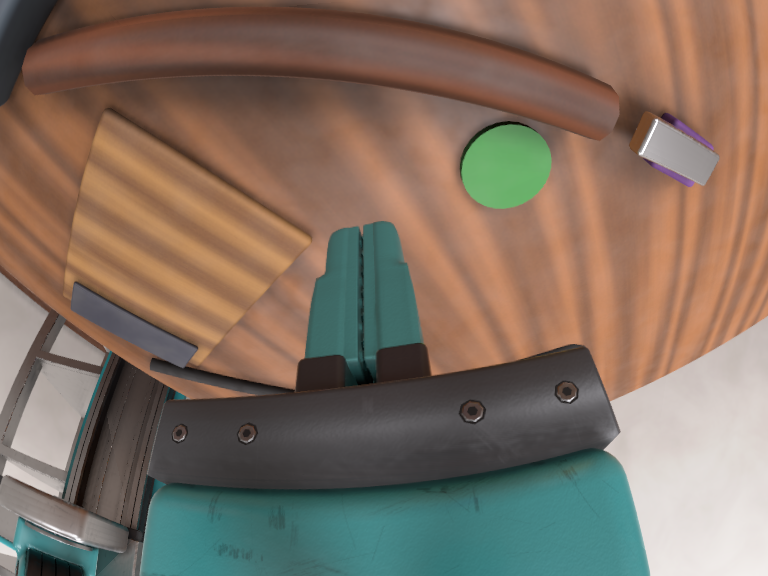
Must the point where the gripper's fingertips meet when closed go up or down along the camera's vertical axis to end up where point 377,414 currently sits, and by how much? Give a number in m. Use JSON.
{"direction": "down", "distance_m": 0.031}

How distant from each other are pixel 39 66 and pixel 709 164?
0.414 metres

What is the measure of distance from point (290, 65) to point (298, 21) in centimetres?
2.1

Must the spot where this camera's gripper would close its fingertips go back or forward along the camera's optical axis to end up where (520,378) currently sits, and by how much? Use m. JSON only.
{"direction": "back", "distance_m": 0.068}

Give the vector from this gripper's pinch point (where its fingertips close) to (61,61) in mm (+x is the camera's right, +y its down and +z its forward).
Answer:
(-162, -108, -22)

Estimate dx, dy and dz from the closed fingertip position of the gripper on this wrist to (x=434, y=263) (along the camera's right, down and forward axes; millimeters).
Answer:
(42, -10, 141)

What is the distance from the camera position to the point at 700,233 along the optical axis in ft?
0.835

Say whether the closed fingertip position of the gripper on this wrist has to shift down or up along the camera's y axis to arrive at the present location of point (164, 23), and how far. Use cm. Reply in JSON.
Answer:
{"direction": "up", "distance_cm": 11.4}

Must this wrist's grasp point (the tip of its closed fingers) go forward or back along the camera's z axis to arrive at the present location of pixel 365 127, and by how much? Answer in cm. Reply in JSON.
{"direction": "forward", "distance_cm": 6.3}

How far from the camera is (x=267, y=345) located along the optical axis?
1.108ft

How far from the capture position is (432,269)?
0.276m

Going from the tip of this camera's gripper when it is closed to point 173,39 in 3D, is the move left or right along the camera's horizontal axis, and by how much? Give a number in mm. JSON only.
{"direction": "left", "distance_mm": 91}

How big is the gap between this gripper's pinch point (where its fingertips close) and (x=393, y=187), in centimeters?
10.9

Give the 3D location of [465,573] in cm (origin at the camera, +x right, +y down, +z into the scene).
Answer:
(1.2, 4.2, 4.1)

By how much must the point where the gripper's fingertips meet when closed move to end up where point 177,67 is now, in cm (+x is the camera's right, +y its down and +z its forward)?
(-9.3, -9.6, 0.0)

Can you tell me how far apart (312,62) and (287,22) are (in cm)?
2.2

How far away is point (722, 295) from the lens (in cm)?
32.6

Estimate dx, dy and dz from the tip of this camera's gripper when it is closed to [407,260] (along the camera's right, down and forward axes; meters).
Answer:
(0.021, -0.012, 0.138)

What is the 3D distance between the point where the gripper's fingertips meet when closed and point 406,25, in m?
0.110

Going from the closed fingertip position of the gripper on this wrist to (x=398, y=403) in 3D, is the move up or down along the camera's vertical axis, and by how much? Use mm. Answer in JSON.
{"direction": "down", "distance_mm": 29}
